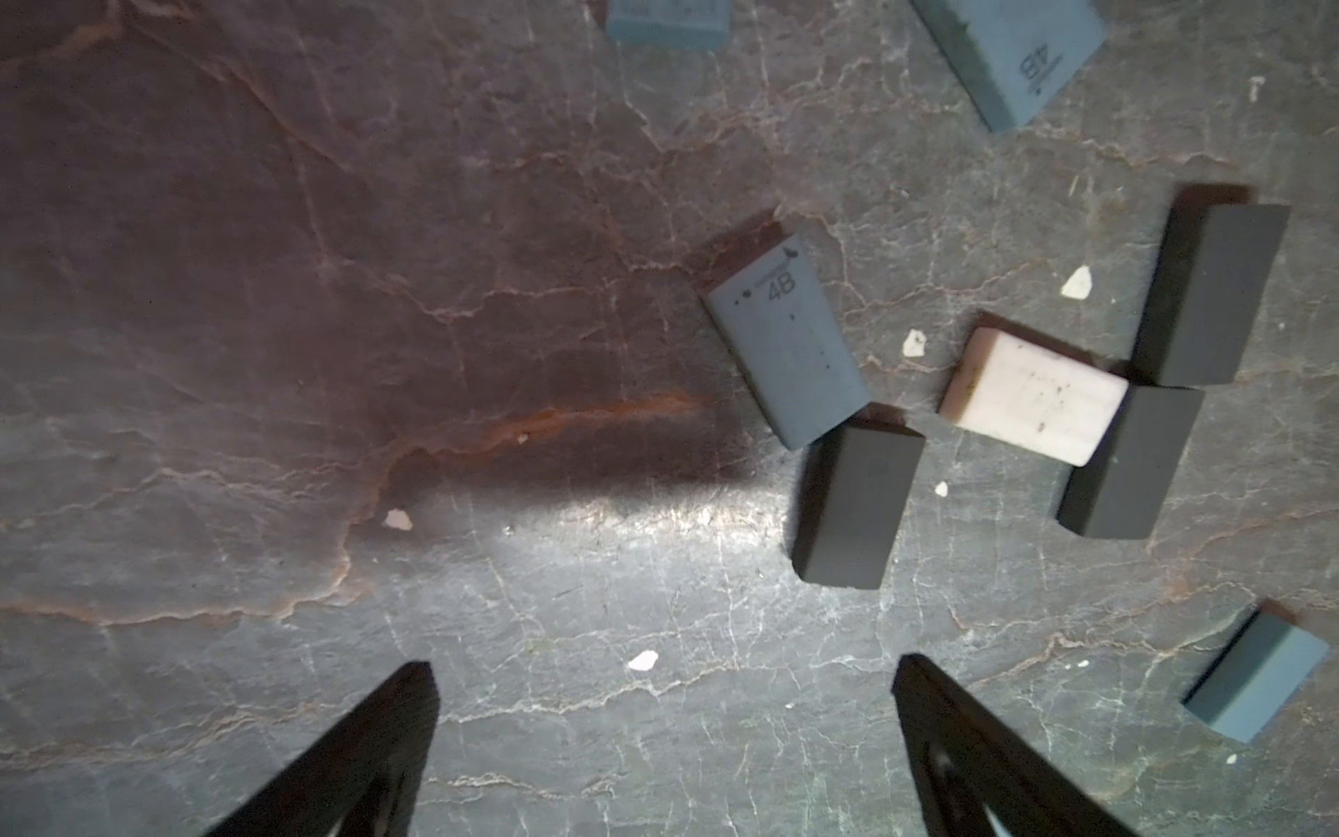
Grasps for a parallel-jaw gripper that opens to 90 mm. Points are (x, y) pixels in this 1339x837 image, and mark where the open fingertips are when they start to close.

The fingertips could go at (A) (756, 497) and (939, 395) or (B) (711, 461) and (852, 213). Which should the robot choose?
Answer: B

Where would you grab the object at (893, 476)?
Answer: [[741, 442], [876, 364]]

